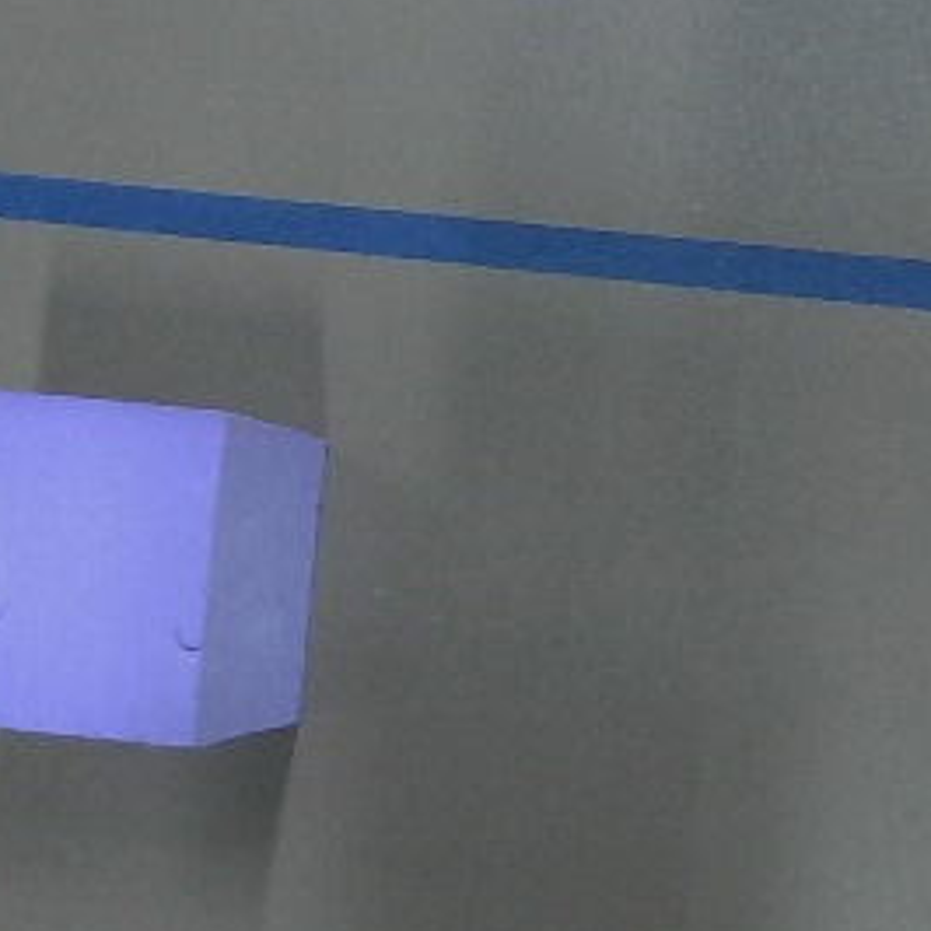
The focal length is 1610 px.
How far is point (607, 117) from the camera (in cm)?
34.2
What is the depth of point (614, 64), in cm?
34.2
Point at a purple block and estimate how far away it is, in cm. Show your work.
Location: (103, 558)
Edge pixels: (81, 733), (114, 405)
Span in the image = sqrt((114 - 81)**2 + (733 - 405)**2) = 330 px
Physical span ~ 5.8 cm
Distance = focal length * physical span / span in the image = 1610 * 5.8 / 330 = 28.3 cm
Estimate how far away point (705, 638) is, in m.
0.335
